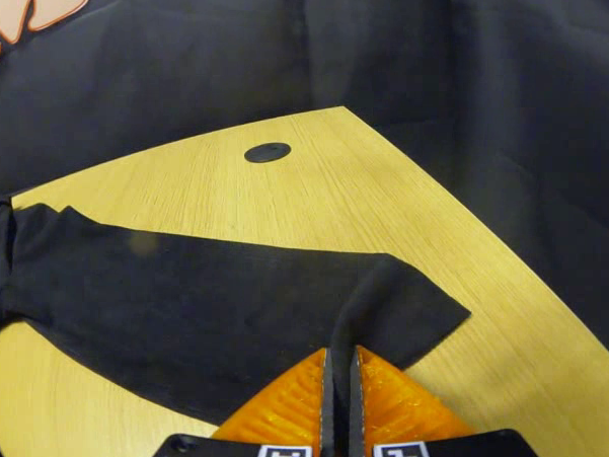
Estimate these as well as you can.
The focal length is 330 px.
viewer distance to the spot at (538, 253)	53.4 cm
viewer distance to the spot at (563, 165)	42.2 cm
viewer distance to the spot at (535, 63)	38.8 cm
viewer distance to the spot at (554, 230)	48.1 cm
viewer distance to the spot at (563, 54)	32.6 cm
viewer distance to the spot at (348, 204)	26.4 cm
